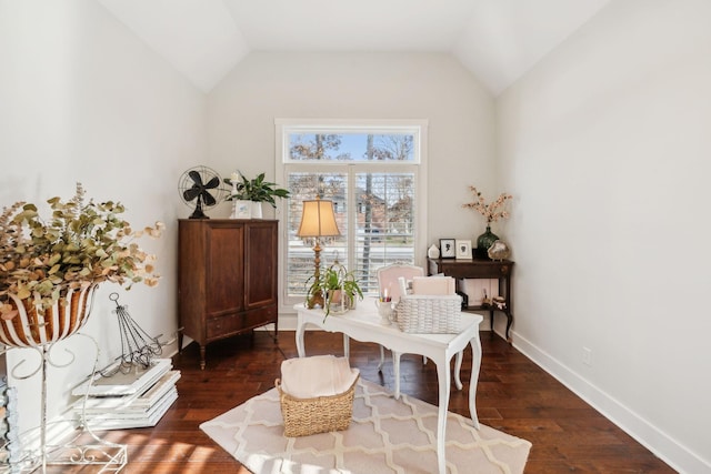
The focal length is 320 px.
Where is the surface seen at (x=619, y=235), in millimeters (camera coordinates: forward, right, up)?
(2111, 1723, 7)

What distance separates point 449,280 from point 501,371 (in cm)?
141

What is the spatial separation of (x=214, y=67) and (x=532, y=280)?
13.0 feet

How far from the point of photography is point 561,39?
2648 millimetres

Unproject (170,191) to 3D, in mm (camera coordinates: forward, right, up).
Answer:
(3041, -1739, 428)

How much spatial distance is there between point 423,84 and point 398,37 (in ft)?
1.96

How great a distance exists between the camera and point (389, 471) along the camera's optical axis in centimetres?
167

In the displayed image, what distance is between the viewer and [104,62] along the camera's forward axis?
2254mm

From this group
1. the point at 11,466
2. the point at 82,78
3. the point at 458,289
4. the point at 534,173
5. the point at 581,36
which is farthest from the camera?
the point at 458,289

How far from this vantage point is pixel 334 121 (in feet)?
12.4

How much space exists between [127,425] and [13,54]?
7.14 feet

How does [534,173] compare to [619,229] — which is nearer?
[619,229]

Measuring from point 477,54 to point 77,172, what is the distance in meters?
3.71

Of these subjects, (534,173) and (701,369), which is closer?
(701,369)

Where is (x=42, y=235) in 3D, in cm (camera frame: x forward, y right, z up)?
(138, -134, 0)

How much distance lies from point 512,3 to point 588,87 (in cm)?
97

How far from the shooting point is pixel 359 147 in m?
3.92

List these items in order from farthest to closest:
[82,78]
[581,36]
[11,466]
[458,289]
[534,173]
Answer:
[458,289] > [534,173] > [581,36] > [82,78] > [11,466]

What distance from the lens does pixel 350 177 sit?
3.85 metres

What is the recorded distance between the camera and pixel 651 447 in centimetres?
185

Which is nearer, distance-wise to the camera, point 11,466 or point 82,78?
point 11,466

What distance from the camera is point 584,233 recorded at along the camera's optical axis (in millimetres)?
2414

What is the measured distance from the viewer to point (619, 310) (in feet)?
6.97
